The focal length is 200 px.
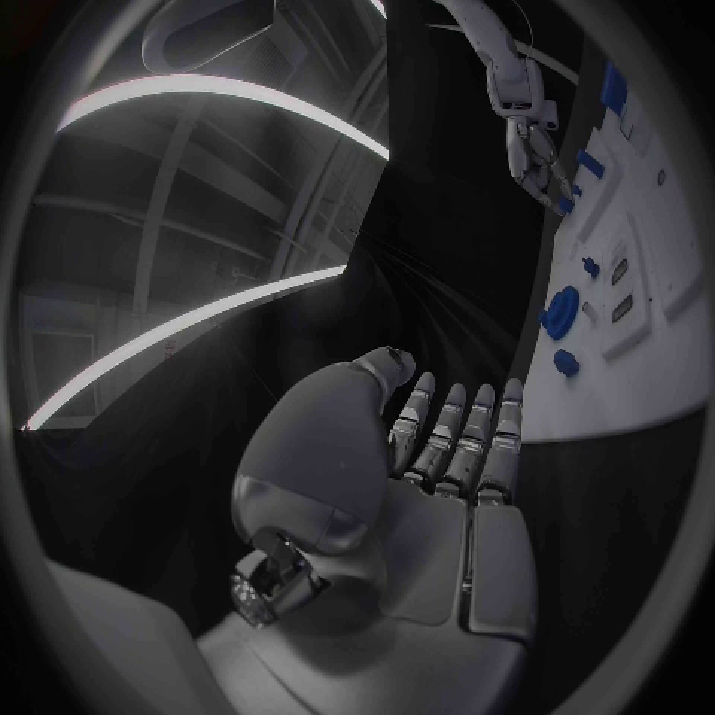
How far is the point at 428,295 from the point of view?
1127mm

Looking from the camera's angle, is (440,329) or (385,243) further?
(385,243)

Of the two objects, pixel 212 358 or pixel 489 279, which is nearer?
pixel 212 358

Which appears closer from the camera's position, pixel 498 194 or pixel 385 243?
pixel 498 194

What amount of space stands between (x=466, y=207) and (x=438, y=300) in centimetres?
56.9

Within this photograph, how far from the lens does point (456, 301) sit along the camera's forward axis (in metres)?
1.110

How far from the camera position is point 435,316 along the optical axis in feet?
3.438

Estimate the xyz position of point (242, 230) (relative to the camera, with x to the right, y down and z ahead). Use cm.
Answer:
(-135.5, -117.9, 191.5)

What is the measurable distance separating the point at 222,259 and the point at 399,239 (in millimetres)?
2044

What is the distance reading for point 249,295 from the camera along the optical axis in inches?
59.24

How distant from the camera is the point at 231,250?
2.016m

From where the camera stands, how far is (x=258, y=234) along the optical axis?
213.0cm

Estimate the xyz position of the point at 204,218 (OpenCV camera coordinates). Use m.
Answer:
(-1.534, -1.110, 1.467)

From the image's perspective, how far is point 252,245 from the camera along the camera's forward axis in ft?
7.018

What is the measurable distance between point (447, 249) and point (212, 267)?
8.067 ft

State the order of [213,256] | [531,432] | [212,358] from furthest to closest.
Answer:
[213,256], [212,358], [531,432]

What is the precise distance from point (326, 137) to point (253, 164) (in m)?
1.137

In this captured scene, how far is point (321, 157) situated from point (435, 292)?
7.763 feet

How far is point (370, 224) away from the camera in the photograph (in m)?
1.436

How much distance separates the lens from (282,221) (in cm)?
225.3

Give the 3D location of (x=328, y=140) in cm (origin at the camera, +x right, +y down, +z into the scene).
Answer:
(-44.6, -238.5, 215.0)

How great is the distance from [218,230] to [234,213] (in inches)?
8.95

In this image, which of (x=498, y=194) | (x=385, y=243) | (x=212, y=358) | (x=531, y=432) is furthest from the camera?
(x=385, y=243)
